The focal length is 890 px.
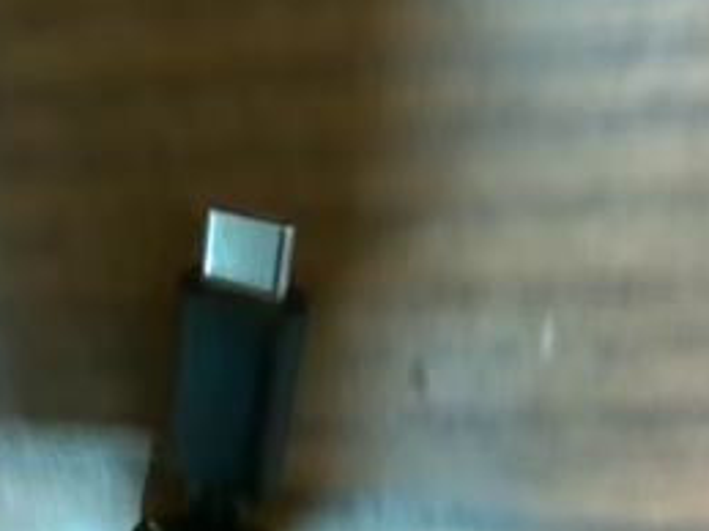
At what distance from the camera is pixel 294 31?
7.7cm

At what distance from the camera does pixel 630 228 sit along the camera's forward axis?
0.287 feet

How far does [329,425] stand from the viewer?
0.092 meters

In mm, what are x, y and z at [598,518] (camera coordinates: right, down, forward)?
(25, 27, 99)

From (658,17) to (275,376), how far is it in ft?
0.154

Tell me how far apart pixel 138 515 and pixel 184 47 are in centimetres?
5.0

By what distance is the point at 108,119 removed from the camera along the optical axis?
0.257 feet

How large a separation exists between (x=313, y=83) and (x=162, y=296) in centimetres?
2.5

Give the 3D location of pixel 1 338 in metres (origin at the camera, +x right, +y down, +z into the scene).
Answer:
(-0.035, 0.007, 0.085)

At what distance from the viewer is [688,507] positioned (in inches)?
3.94

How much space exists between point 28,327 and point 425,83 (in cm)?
4.5

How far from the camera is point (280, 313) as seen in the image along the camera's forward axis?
0.084 metres

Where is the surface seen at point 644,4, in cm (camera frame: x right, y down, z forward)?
(2.5, -2.3, 8.0)

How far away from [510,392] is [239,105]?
40 mm

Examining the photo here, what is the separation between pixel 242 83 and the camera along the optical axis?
7.8 centimetres

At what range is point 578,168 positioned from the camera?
0.085m

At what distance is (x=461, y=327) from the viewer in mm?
89
